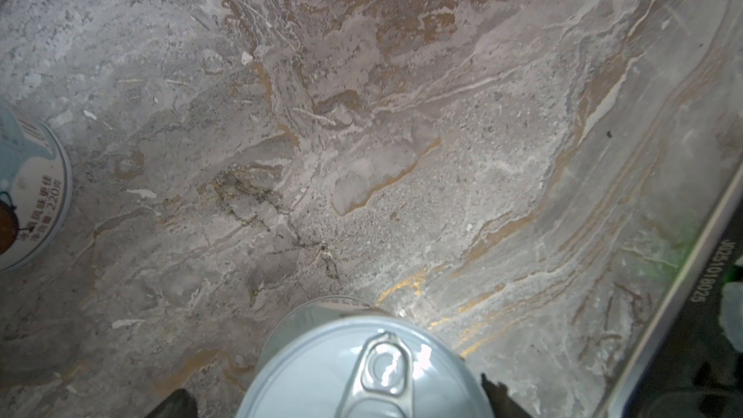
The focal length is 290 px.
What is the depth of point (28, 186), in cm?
11.2
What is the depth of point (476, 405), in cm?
8.1
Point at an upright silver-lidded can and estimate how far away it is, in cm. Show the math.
Location: (362, 416)
Opposite edges: (247, 392), (483, 392)
Apparent size = 483 - 247 = 236 px
Physical size ≈ 6.4 cm
Distance = focal length · physical size / apparent size = 290 · 6.4 / 236 = 7.9 cm
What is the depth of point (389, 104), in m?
0.157
